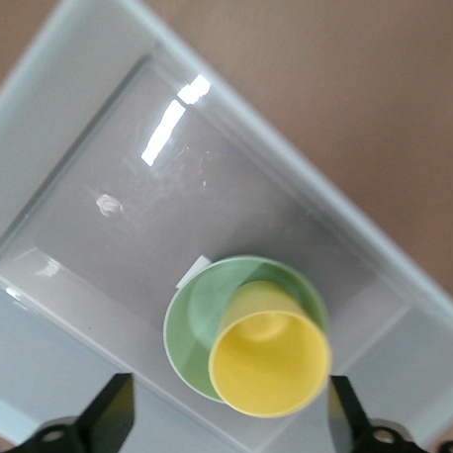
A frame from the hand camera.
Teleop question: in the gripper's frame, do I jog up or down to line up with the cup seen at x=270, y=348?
down
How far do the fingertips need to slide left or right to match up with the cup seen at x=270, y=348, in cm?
right: 2.2 centimeters
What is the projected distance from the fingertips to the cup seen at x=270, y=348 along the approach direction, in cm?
14.6 centimeters
